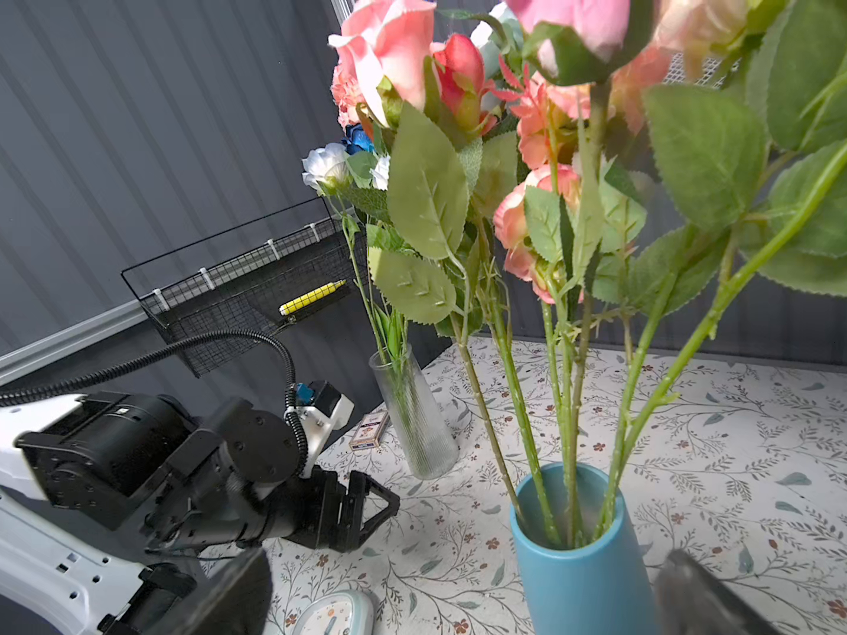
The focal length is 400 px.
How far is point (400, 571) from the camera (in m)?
0.510
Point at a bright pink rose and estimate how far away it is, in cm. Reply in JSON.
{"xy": [380, 45], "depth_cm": 18.7}
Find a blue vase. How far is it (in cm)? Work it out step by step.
Pixel: (593, 609)
Endpoints: (530, 611), (648, 579)
Span in pixels = sqrt((648 - 530)^2 + (611 - 579)^2) = 122 px
True span ≈ 7.5 cm
Distance = focal length * true span / span in pixels = 400 * 7.5 / 122 = 24.6 cm
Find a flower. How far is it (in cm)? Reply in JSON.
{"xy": [325, 163], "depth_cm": 56.9}
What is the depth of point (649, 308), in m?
0.193
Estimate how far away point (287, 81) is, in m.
0.766
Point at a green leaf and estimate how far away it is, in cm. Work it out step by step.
Pixel: (707, 134)
Endpoints: (656, 165), (768, 144)
Span in pixels = sqrt((768 - 656)^2 + (165 - 144)^2) = 114 px
True span ≈ 3.7 cm
Distance = focal length * true span / span in pixels = 400 * 3.7 / 114 = 13.0 cm
